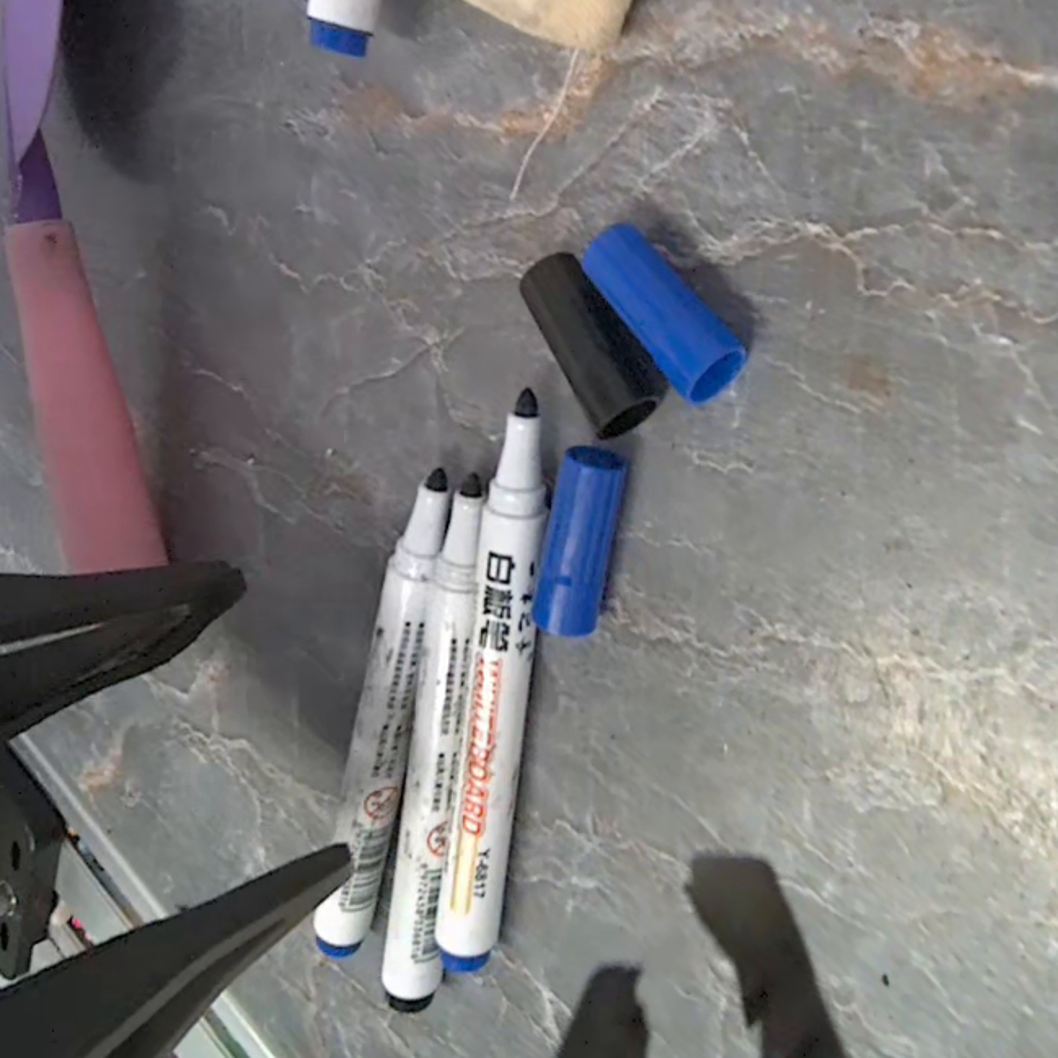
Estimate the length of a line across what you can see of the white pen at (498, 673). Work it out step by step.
Real size ≈ 12.3 cm
Opposite edges: (466, 971), (529, 389)
Size in the image = √((529 - 466)² + (971 - 389)²) = 585 px
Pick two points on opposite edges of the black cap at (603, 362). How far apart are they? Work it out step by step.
Real size ≈ 3.6 cm
Opposite edges: (545, 259), (638, 423)
Size in the image = √((638 - 545)² + (423 - 259)²) = 189 px
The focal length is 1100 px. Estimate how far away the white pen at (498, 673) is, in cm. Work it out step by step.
Distance from the camera = focal length · real size / size in the image = 1100 · 12.3 / 585 = 23.1 cm
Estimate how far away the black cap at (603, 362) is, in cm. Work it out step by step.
Distance from the camera = focal length · real size / size in the image = 1100 · 3.6 / 189 = 21.0 cm
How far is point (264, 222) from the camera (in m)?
0.280
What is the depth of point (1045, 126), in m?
0.168
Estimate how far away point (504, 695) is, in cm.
23.2
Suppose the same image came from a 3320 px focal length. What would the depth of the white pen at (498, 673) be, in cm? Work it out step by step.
Distance from the camera = focal length · real size / size in the image = 3320 · 12.3 / 585 = 69.8 cm
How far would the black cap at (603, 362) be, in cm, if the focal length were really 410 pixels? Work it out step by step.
Distance from the camera = focal length · real size / size in the image = 410 · 3.6 / 189 = 7.8 cm
